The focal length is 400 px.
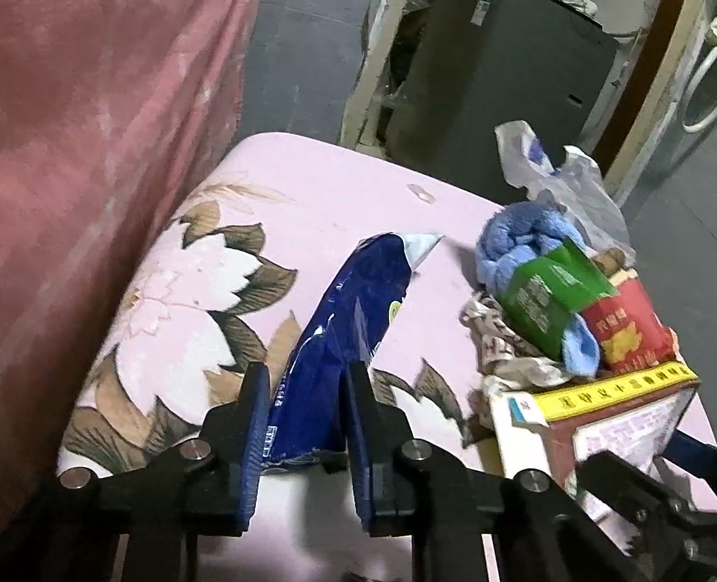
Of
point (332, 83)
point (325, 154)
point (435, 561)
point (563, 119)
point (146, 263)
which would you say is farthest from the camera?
point (563, 119)

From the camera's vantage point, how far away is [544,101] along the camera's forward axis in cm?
105.7

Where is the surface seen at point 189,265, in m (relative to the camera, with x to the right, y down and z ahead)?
(-0.075, -0.011, 0.166)

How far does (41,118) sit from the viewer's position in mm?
81

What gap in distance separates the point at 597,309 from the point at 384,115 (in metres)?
1.60

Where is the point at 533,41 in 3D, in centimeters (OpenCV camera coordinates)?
(54.6, -71.0, 91.3)

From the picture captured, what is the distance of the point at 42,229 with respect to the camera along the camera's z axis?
3.76 inches

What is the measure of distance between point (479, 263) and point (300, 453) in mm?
172

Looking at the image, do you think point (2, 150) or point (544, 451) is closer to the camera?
point (2, 150)

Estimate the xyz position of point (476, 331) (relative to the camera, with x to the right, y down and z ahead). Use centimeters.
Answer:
(6.5, 2.2, 21.2)

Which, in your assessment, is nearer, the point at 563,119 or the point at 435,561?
the point at 435,561

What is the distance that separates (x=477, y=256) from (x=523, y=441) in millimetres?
126

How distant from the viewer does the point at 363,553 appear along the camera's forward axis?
0.11 metres

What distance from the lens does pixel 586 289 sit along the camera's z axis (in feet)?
0.52

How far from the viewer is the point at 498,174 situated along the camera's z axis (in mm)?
1234

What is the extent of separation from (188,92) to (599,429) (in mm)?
322

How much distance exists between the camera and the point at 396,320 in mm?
195

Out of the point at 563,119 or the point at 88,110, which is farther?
the point at 563,119

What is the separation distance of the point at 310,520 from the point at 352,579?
0.02m

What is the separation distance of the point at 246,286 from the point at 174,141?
5.83 inches

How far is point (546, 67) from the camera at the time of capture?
0.98 metres

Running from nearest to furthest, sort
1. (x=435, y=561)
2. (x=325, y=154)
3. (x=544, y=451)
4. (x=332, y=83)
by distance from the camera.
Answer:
(x=435, y=561) → (x=544, y=451) → (x=325, y=154) → (x=332, y=83)

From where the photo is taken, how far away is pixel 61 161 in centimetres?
9.9
